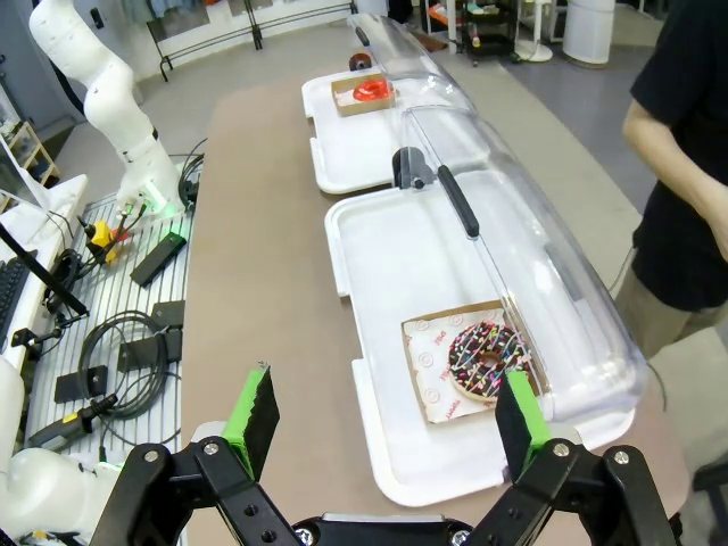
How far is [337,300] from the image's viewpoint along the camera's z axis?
566mm

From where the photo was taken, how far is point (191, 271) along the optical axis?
2.104 ft

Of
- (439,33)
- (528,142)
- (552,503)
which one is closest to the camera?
(552,503)

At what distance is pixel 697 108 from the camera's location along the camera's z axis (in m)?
0.366

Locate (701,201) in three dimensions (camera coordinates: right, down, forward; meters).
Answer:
(0.411, -0.097, 0.382)

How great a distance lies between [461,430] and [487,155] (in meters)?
0.309

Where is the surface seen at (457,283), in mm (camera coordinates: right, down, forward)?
(123, 4, 545)

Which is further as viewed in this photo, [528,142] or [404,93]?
[528,142]

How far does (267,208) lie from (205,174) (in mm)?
214

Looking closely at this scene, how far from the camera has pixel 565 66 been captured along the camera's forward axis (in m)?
2.623

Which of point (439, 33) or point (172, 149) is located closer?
point (172, 149)

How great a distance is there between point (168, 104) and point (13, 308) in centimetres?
240.6

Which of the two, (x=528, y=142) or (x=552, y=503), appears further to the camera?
(x=528, y=142)

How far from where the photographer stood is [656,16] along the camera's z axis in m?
3.479

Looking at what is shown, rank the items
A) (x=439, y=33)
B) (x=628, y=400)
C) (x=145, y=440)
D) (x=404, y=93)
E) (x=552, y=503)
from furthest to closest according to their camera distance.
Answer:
1. (x=439, y=33)
2. (x=145, y=440)
3. (x=404, y=93)
4. (x=628, y=400)
5. (x=552, y=503)

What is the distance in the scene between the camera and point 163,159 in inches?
36.61

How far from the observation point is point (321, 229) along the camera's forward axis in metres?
0.653

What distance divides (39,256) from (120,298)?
1.128ft

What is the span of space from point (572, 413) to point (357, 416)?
254 millimetres

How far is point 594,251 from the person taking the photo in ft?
5.298

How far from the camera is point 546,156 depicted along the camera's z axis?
2.014 meters

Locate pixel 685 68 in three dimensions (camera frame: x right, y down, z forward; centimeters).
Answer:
(38.2, -25.4, 33.9)

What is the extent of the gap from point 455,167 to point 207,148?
26.06 inches
